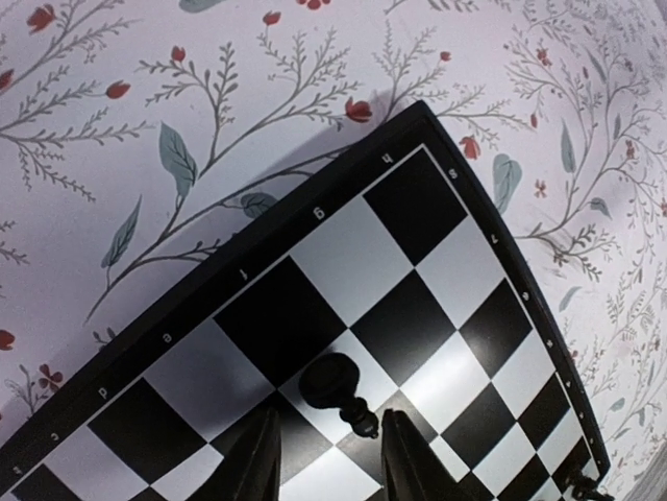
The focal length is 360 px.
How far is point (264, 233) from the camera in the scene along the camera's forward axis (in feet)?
0.36

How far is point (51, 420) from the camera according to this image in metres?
0.09

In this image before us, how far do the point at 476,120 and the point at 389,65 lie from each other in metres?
0.05

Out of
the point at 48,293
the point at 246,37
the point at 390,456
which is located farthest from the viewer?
the point at 246,37

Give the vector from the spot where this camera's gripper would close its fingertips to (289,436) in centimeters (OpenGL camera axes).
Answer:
(-1.5, -1.4, -1.7)

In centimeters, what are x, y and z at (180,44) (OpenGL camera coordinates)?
(-6.0, 8.0, -11.8)

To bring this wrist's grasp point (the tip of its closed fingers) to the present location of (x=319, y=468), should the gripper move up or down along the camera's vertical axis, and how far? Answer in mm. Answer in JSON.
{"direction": "down", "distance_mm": 30}

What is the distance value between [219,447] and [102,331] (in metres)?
0.06

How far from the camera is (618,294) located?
7.23 inches

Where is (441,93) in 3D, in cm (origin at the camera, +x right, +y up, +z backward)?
(5.1, 6.9, -14.7)

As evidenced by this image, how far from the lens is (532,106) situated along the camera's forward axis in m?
0.16

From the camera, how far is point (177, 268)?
0.12 metres

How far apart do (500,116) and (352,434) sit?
6.26 inches

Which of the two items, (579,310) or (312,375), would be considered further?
(579,310)

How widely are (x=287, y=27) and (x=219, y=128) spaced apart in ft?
0.18

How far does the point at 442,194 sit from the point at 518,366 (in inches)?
3.34

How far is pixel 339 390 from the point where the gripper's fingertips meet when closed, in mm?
11

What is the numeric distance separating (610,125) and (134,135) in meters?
0.28

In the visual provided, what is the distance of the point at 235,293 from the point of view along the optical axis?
0.11 metres

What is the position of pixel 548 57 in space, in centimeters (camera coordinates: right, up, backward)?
(13.5, 11.6, -17.0)

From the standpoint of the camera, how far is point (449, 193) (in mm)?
128

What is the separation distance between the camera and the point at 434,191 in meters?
0.13

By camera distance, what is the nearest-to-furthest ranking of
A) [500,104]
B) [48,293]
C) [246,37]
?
[48,293], [246,37], [500,104]

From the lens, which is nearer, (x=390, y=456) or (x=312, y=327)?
(x=390, y=456)

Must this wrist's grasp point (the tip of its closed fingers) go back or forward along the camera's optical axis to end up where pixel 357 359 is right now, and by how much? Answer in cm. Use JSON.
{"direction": "forward", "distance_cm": 2.4}

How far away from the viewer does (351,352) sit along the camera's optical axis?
11.7 cm

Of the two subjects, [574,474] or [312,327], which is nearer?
[312,327]
